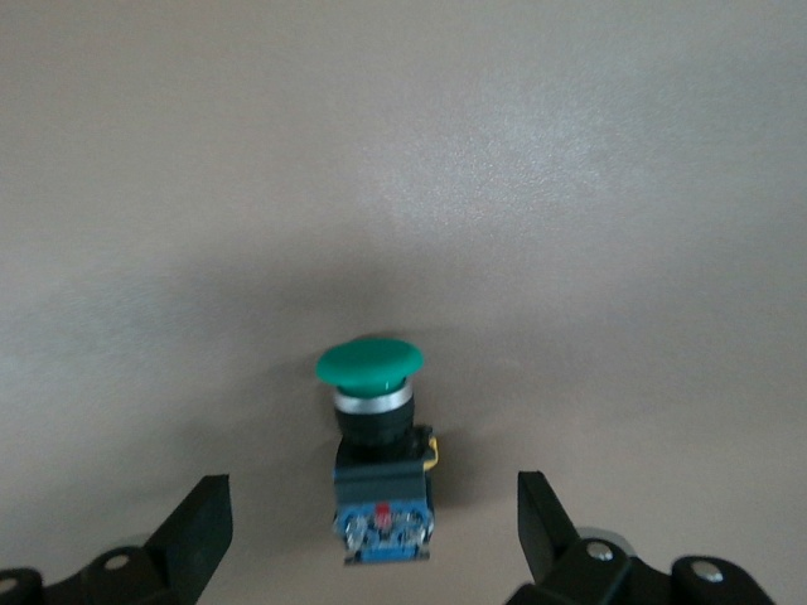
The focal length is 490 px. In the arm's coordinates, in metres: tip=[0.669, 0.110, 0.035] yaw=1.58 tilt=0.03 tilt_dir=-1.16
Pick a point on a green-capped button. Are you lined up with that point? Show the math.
Green-capped button: at (368, 368)
Going straight down, the gripper lands at: (376, 471)
Gap right in the picture ≈ -0.003 m
Gap up in the picture ≈ 0.035 m
Picture right, in the arm's axes = (cos(yaw), sin(yaw)) = (cos(1.58), sin(1.58)) = (-0.009, 1.000)
Picture up, in the arm's axes = (-sin(yaw), cos(yaw)) = (-1.000, -0.009)
Move = gap right × picture right + gap up × picture up = -0.003 × (-0.009, 1.000) + 0.035 × (-1.000, -0.009) = (-0.035, -0.003) m
Target = tip + move = (0.669, 0.110) + (-0.035, -0.003) = (0.634, 0.107) m
Distance to move = √((-0.035)² + (-0.003)²) = 0.035 m
Lined up (within 0.02 m)? 0.035 ≥ 0.02, so no
